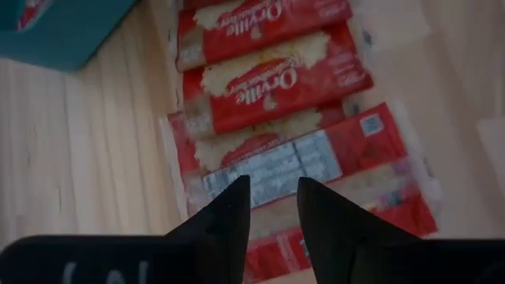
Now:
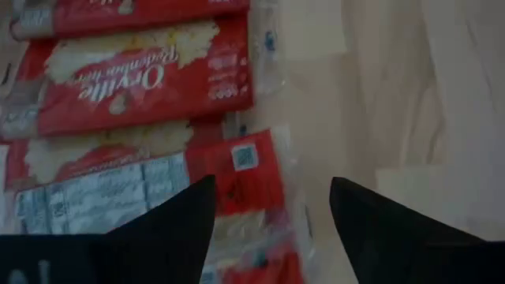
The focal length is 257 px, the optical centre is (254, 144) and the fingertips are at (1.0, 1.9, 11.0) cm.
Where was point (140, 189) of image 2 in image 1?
[295, 160]
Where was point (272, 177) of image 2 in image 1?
[395, 136]
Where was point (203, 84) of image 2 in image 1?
[331, 77]
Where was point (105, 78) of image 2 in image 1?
[250, 86]
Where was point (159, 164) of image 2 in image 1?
[306, 140]
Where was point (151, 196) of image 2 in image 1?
[304, 163]
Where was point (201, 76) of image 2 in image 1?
[327, 71]
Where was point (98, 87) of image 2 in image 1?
[248, 93]
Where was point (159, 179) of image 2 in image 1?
[308, 151]
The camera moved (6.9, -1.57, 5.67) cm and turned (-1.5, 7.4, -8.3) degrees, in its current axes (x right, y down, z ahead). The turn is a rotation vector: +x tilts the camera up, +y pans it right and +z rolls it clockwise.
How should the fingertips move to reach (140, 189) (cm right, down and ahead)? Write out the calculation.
Match in image 1: (295, 160)
Lens distortion: small
Corrected for the turn = (295, 160) rotated by (1.5, -7.4, 8.3) degrees = (259, 156)
Parallax in x = 259 - 140 = 119 px
Pixels from centre = 259 - 254 = 5 px
Depth = (focal length * move right - pixels from centre * move ahead) / parallax = (257 * 6.9 - 5 * 5.67) / 119 = (1773.3 - 28.35) / 119 = 1744.95 / 119 = 14.7 cm
Right of the camera = (x - centre x) * depth / focal length = (140 - 254) * 14.7 / 257 = -6.5 cm
Down from the camera = (y - centre y) * depth / focal length = (189 - 144) * 14.7 / 257 = 2.6 cm
Offset = (right, down, depth) - fingertips = (-6.5, 2.6, 14.7) - (1.0, 1.9, 11.0) = (-7.5, 0.7, 3.7) cm
Would closing now pinch that exact spot? no
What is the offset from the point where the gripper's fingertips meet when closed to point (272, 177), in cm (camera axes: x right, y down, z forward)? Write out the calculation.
Match in image 1: (395, 136)
Lens distortion: small
Corrected for the turn = (395, 136) rotated by (1.5, -7.4, 8.3) degrees = (355, 147)
Parallax in x = 355 - 272 = 83 px
Pixels from centre = 355 - 254 = 101 px
Depth = (focal length * move right - pixels from centre * move ahead) / parallax = (257 * 6.9 - 101 * 5.67) / 83 = (1773.3 - 572.67) / 83 = 1200.63 / 83 = 14.5 cm
Right of the camera = (x - centre x) * depth / focal length = (272 - 254) * 14.5 / 257 = 1.0 cm
Down from the camera = (y - centre y) * depth / focal length = (177 - 144) * 14.5 / 257 = 1.9 cm
Offset = (right, down, depth) - fingertips = (1.0, 1.9, 14.5) - (1.0, 1.9, 11.0) = (0.0, 0.0, 3.5) cm
Would closing now pinch that exact spot? no
